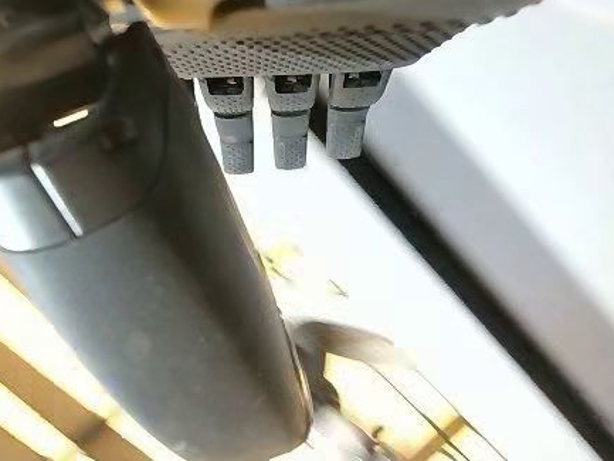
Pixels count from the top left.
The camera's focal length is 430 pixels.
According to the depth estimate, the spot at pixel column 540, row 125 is 28.4 centimetres from the camera.
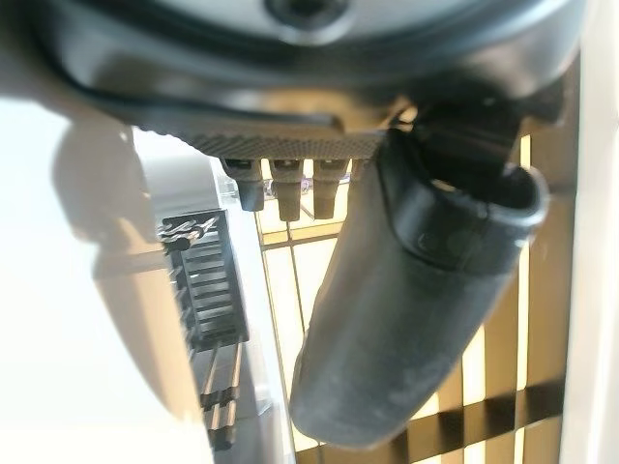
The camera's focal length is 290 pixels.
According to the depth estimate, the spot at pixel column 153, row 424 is 8.0 centimetres from the camera.
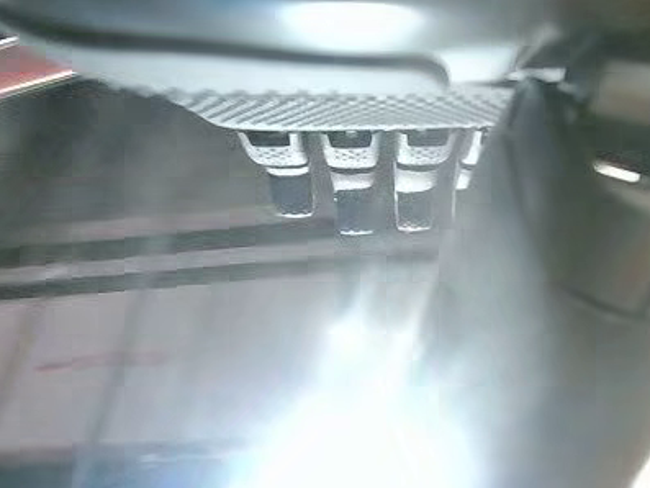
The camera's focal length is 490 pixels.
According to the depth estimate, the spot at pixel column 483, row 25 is 5.4 centimetres from the camera.
